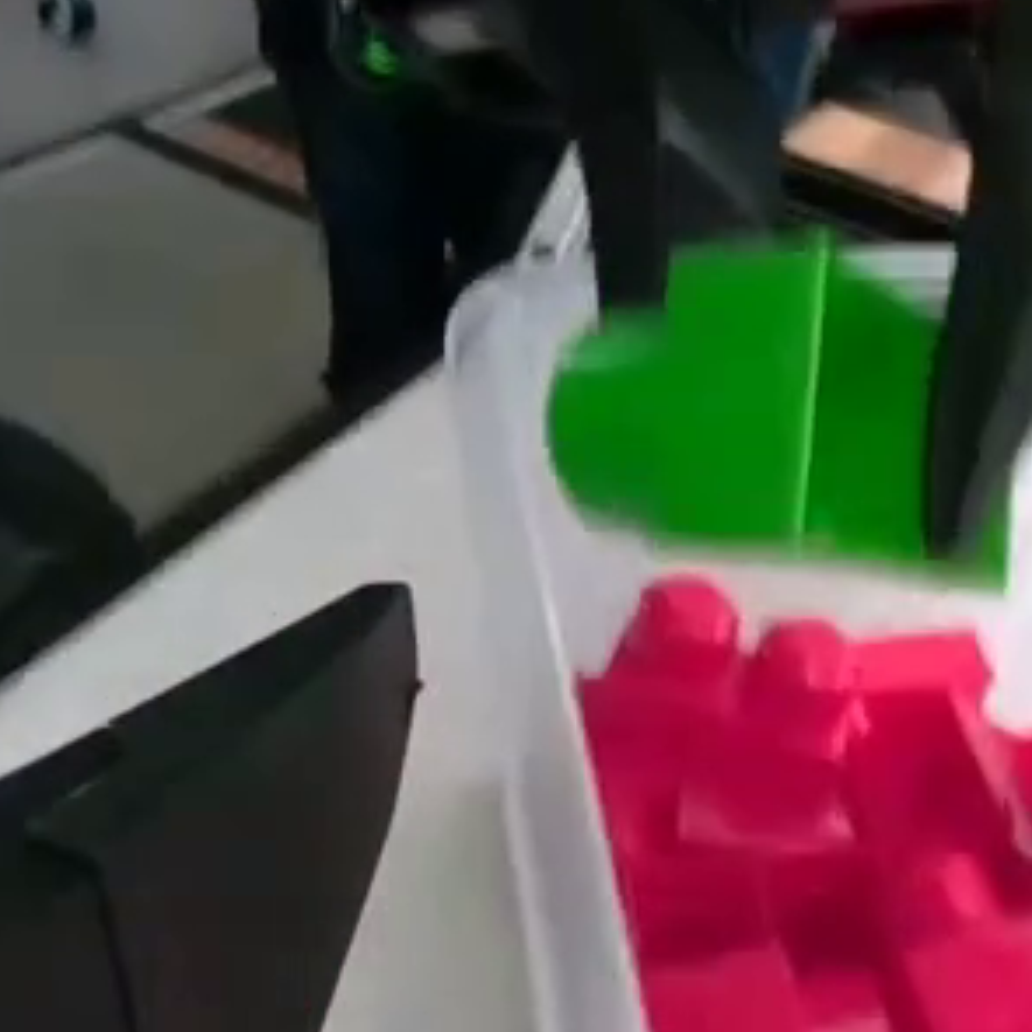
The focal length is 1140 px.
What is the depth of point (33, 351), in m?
1.958
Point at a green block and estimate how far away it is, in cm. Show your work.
Pixel: (732, 414)
Endpoints: (768, 550), (809, 234)
Size in the image = √((809 − 768)² + (550 − 234)²) = 319 px
Physical size ≈ 3.3 cm
Distance from the camera = focal length × physical size ÷ size in the image = 1140 × 3.3 ÷ 319 = 11.8 cm
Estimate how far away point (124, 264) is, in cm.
218.0
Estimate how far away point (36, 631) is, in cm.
33.8
